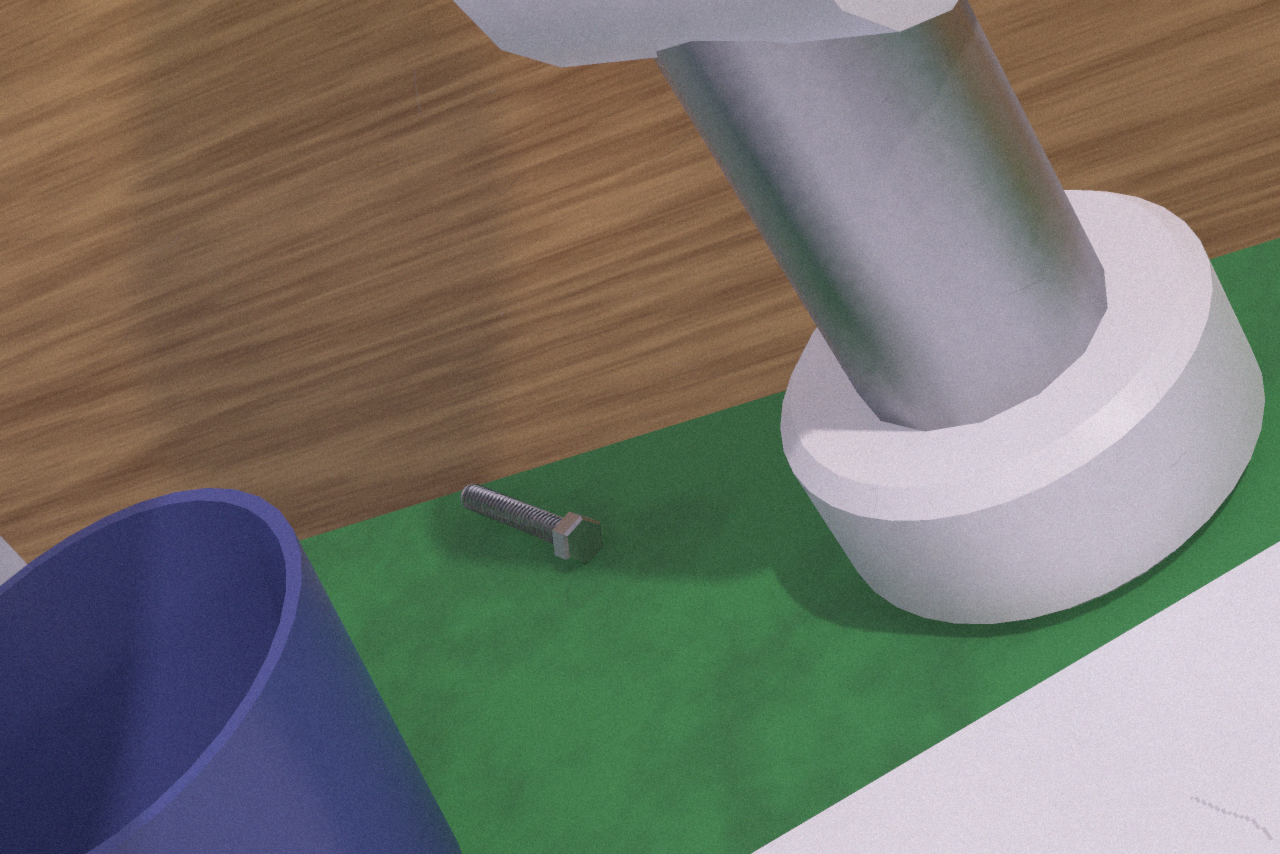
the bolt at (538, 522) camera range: 0.50 m
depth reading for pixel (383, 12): 0.64 m
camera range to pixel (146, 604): 0.45 m
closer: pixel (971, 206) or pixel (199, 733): Pixel (971, 206)
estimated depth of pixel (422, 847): 0.42 m
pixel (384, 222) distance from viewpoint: 0.69 m
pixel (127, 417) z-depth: 0.75 m
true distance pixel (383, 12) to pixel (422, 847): 0.28 m
